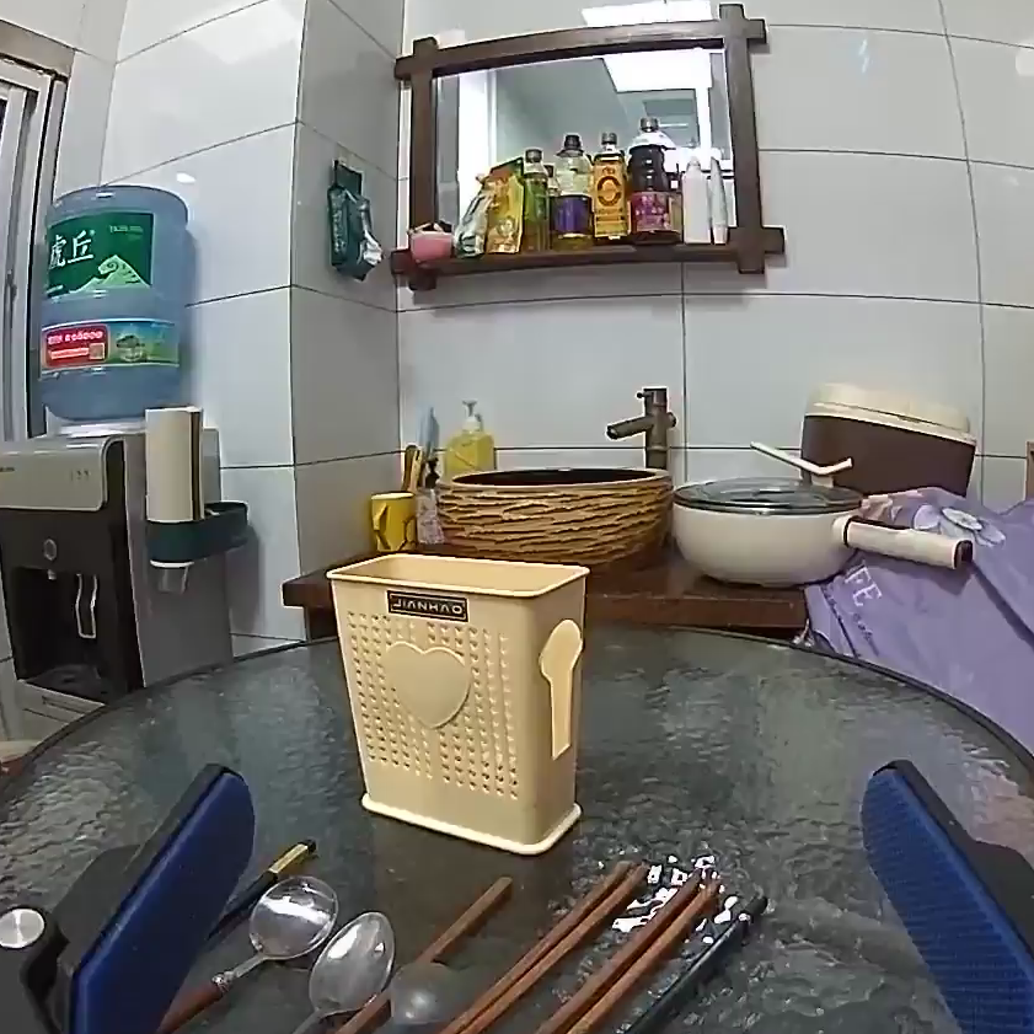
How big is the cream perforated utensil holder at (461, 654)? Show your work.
Physical size ≈ 17.0 cm
Opposite edges: (449, 832), (459, 558)
Size in pixels = sqrt((459 - 449)^2 + (832 - 558)^2) = 274 px
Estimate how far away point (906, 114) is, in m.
1.216
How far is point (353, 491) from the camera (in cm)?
138.5
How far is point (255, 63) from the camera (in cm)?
109.6
